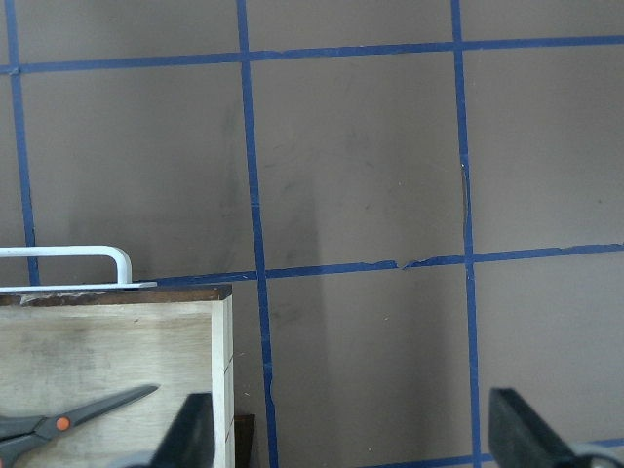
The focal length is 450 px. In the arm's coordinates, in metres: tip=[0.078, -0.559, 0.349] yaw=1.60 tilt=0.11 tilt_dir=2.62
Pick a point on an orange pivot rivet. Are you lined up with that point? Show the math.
Orange pivot rivet: pixel (63, 423)
Where the gripper would land: (308, 284)
Error right in the image: about -0.210 m
Error up in the image: about -0.095 m
Image right, in the arm's axes = (cos(yaw), sin(yaw)) = (cos(1.60), sin(1.60)) = (-0.029, 1.000)
Image up, in the arm's axes = (-sin(yaw), cos(yaw)) = (-1.000, -0.029)
Move = error right * image right + error up * image up = -0.210 * (-0.029, 1.000) + (-0.095) * (-1.000, -0.029) = (0.101, -0.207) m
New position = tip + move = (0.078, -0.559) + (0.101, -0.207) = (0.179, -0.766) m
Length of the move = sqrt(0.101^2 + (-0.207)^2) = 0.230 m
Lined up (within 0.02 m)? 0.230 >= 0.02, so no
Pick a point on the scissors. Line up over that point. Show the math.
Scissors: pixel (22, 434)
Where the gripper would land: (308, 284)
Error right in the image: about -0.243 m
Error up in the image: about -0.103 m
Image right, in the arm's axes = (cos(yaw), sin(yaw)) = (cos(1.60), sin(1.60)) = (-0.029, 1.000)
Image up, in the arm's axes = (-sin(yaw), cos(yaw)) = (-1.000, -0.029)
Move = error right * image right + error up * image up = -0.243 * (-0.029, 1.000) + (-0.103) * (-1.000, -0.029) = (0.110, -0.240) m
New position = tip + move = (0.078, -0.559) + (0.110, -0.240) = (0.188, -0.799) m
Length of the move = sqrt(0.110^2 + (-0.240)^2) = 0.264 m
Lined up already (within 0.02 m)? 0.264 >= 0.02, so no
